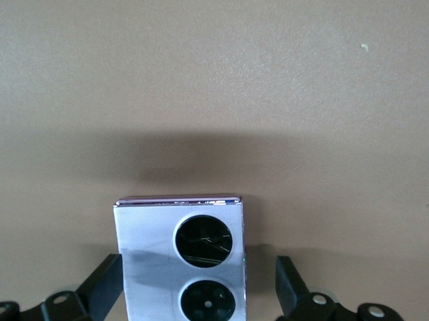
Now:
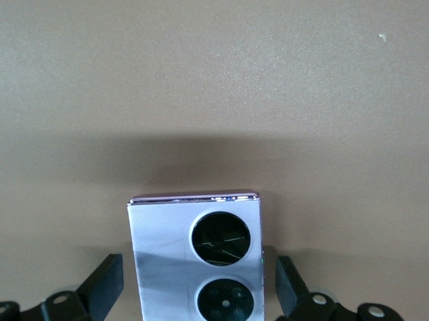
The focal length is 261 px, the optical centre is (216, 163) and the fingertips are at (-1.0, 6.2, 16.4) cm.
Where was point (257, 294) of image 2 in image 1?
[238, 295]
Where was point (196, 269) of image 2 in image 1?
[179, 270]
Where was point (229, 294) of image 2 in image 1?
[211, 295]
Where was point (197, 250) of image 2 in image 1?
[180, 252]
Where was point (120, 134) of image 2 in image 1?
[107, 137]
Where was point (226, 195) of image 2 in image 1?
[210, 199]
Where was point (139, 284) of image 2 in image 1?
[125, 284]
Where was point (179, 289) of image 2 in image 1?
[163, 290]
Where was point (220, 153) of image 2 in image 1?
[206, 157]
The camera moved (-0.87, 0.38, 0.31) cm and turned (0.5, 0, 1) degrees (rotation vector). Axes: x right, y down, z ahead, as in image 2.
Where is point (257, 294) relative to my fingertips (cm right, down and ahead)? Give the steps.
In image 1: (238, 295)
Lens distortion: small
Corrected for the turn = (238, 295) rotated by (-0.5, 0, -1) degrees = (240, 297)
Disparity in x = 240 - 257 = -17 px
Pixels from centre = 240 - 216 = 24 px
Depth = (focal length * move right - pixels from centre * move ahead) / disparity = (261 * (-0.87) - 24 * 0.31) / (-17) = (-227.07 - 7.44) / (-17) = -234.51 / (-17) = 13.8 cm
Right of the camera = (x - centre x) * depth / focal length = (257 - 216) * 13.8 / 261 = 2.2 cm
Down from the camera = (y - centre y) * depth / focal length = (294 - 163) * 13.8 / 261 = 6.9 cm
From the fingertips = (right, down, depth) - fingertips = (2.2, 6.9, 13.8) - (-1.0, 6.2, 16.4) = (3.2, 0.7, -2.6) cm
Between the fingers? maybe
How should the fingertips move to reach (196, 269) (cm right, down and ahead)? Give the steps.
In image 1: (179, 270)
Lens distortion: small
Corrected for the turn = (179, 270) rotated by (-0.5, 0, -1) degrees = (181, 273)
Disparity in x = 181 - 196 = -15 px
Pixels from centre = 181 - 216 = -35 px
Depth = (focal length * move right - pixels from centre * move ahead) / disparity = (261 * (-0.87) - (-35) * 0.31) / (-15) = (-227.07 - (-10.85)) / (-15) = -216.22 / (-15) = 14.4 cm
Right of the camera = (x - centre x) * depth / focal length = (196 - 216) * 14.4 / 261 = -1.1 cm
Down from the camera = (y - centre y) * depth / focal length = (269 - 163) * 14.4 / 261 = 5.8 cm
From the fingertips = (right, down, depth) - fingertips = (-1.1, 5.8, 14.4) - (-1.0, 6.2, 16.4) = (-0.1, -0.4, -2.0) cm
Between the fingers? yes
